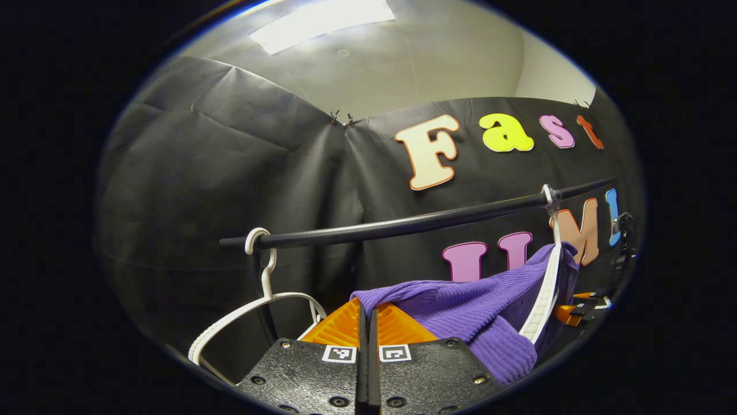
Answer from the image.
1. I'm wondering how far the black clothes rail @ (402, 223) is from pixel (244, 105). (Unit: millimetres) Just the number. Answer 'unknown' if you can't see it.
557
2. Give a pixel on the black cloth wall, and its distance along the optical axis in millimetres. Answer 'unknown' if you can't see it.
(230, 173), 319 millimeters
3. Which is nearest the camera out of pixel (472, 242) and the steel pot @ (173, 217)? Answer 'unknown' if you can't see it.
unknown
